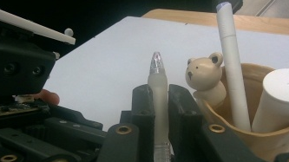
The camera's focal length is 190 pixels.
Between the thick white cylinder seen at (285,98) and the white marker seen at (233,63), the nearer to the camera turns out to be the thick white cylinder.
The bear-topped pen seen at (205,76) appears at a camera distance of 13.3 cm.
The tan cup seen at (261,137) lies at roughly 11.5 cm from the camera.
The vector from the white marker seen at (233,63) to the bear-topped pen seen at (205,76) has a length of 3.6 cm.
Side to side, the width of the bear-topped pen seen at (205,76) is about 2.5 cm.
